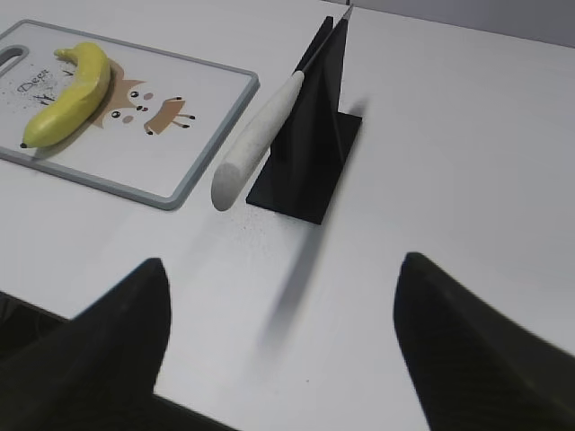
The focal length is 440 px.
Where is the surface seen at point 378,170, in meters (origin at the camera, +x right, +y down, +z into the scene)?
(0.093, -0.030, 0.457)

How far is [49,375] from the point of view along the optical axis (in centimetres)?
6.8

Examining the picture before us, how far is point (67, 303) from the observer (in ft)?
1.209

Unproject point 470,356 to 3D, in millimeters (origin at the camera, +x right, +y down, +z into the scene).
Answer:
(32, 28, 80)

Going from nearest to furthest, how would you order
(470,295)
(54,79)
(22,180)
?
(470,295), (22,180), (54,79)

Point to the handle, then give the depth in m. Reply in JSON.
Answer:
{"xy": [255, 148], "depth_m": 0.275}

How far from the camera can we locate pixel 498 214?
1.386ft

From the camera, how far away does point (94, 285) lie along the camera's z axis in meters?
0.378

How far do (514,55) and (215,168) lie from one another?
1.353 ft

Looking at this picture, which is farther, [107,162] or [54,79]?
[54,79]

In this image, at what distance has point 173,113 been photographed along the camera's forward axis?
502 millimetres

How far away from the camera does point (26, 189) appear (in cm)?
44.2

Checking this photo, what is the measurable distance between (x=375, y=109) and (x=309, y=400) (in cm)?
32.5

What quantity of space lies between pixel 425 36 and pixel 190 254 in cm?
43.2

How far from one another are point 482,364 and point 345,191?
36.8 cm

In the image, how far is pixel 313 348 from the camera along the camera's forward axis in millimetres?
345

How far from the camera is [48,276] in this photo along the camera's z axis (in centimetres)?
38.4

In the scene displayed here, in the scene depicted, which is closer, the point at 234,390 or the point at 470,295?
the point at 470,295
